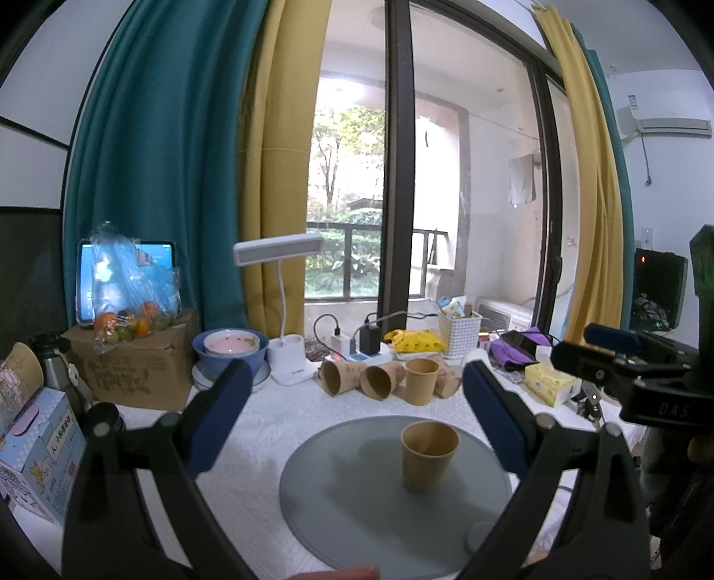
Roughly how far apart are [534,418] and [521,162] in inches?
66.60

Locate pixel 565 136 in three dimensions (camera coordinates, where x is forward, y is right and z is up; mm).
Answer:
(1059, 1239, 897)

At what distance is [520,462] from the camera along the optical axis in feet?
0.201

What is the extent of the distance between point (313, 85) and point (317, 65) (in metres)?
0.060

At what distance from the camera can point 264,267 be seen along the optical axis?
56.4cm

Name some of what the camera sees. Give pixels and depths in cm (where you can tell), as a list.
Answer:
- brown paper cup [429,455]
- round grey mat [357,503]: 26.1 cm

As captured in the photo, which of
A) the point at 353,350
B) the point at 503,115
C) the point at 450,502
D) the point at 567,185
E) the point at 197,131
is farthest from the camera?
the point at 567,185

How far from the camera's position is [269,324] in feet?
1.978

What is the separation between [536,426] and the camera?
64mm

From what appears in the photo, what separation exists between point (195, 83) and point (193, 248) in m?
0.400

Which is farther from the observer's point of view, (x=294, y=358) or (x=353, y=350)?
(x=353, y=350)

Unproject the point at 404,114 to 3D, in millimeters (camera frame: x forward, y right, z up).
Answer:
(674, 144, 507)

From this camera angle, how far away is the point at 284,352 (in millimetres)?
579

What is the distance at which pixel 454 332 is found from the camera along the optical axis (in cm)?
67.7

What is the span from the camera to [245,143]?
1.493 feet

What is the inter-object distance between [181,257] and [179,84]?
41.3 centimetres

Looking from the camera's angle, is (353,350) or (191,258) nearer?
(191,258)

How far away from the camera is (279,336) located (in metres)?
0.613
